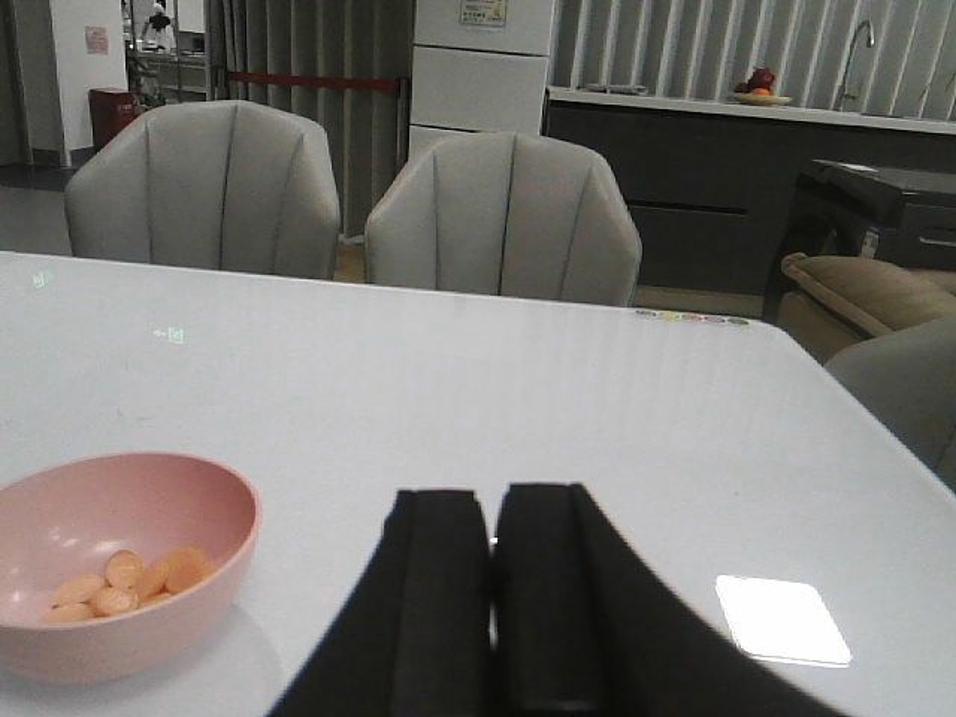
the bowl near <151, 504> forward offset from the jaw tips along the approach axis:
0.23 m
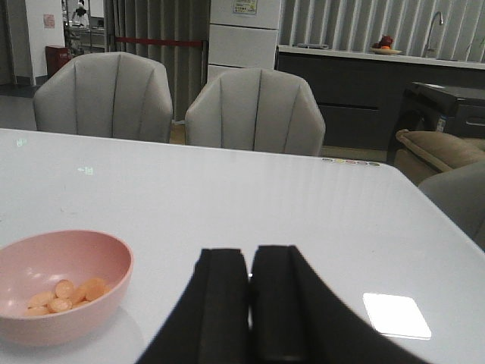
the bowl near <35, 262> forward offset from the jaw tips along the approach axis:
0.21 m
